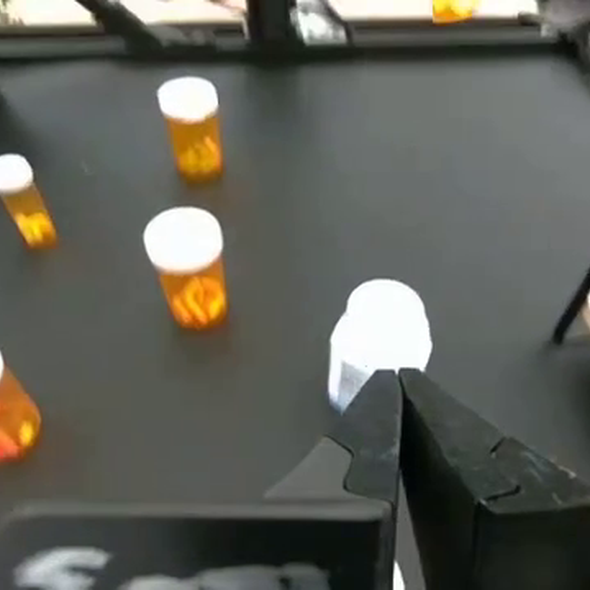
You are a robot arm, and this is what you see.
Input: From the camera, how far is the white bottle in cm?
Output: 26.5
